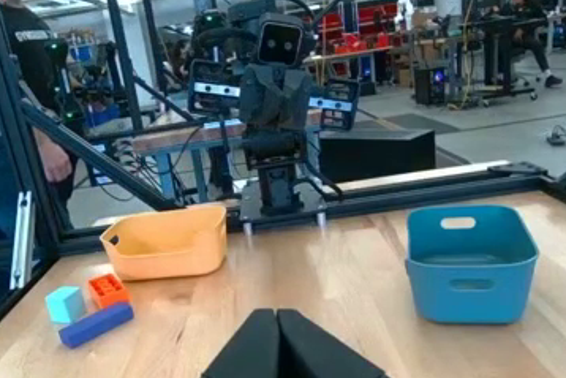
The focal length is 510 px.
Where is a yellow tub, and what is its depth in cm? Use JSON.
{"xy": [187, 250], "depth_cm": 60.8}
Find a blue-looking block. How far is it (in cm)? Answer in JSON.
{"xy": [116, 313], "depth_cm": 53.5}
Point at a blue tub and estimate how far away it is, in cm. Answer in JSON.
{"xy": [467, 298], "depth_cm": 41.8}
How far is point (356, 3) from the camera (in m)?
5.191
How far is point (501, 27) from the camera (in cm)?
486.8
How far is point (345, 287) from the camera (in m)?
0.535
